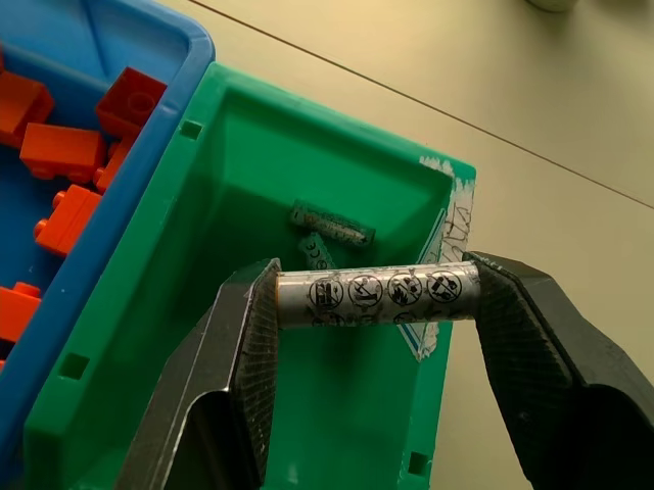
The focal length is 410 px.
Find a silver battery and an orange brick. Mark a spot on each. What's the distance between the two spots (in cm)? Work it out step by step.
Silver battery: pixel (430, 291), depth ≈ 9.5 cm
Orange brick: pixel (55, 150), depth ≈ 17.8 cm
Difference across the image ≈ 15.4 cm
Depth difference = 17.8 - 9.5 = 8.3 cm
Distance = √(difference across the image² + depth difference²) = √(15.4² + 8.3²) = 17.5 cm
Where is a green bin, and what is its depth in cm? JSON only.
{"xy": [252, 148], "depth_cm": 17.7}
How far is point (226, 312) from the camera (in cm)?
7.1
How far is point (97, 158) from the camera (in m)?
0.184
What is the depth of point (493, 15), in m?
0.332
